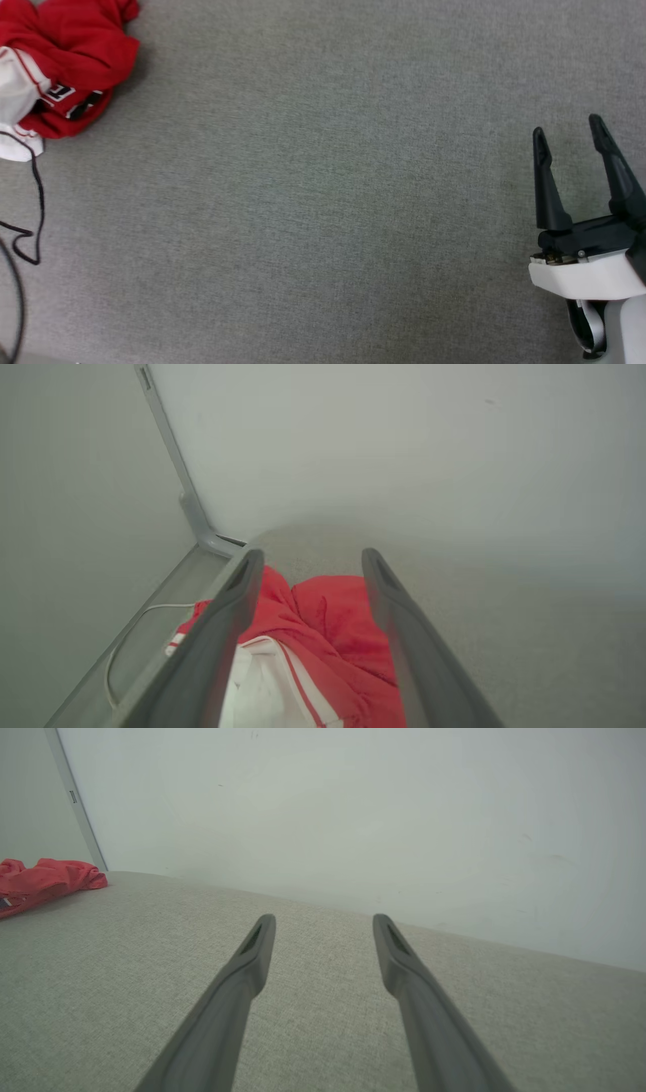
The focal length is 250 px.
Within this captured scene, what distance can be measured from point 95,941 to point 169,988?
0.14 m

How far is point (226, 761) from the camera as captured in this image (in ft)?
1.74

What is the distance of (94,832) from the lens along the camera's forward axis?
33.04 inches

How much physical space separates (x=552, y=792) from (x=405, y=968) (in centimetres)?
45.9

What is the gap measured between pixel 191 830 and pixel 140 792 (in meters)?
0.20

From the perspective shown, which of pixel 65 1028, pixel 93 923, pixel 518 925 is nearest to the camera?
pixel 65 1028

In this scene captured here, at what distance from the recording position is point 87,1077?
14.2cm

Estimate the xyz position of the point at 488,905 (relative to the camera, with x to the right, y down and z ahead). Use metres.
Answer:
(0.309, -0.002, 0.452)

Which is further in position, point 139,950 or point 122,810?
point 122,810

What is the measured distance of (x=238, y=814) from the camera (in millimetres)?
576

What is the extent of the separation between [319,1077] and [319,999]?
0.199ft

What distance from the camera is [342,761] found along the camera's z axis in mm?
444

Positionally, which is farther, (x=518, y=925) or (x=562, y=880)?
(x=518, y=925)

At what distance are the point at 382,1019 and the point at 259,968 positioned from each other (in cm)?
13.3

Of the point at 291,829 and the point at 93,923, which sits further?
the point at 291,829

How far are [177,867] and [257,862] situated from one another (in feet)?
1.01

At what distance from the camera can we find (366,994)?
8.04 inches

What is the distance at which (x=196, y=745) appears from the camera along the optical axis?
0.54 metres

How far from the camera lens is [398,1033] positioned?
0.568 ft

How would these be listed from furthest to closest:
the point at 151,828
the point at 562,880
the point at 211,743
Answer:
the point at 151,828
the point at 211,743
the point at 562,880

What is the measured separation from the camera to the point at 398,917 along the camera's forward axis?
1.741 feet

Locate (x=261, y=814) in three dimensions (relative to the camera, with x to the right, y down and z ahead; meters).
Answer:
(-0.139, -0.209, 0.553)

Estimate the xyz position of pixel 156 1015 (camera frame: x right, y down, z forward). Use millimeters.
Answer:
(-127, 82, 183)
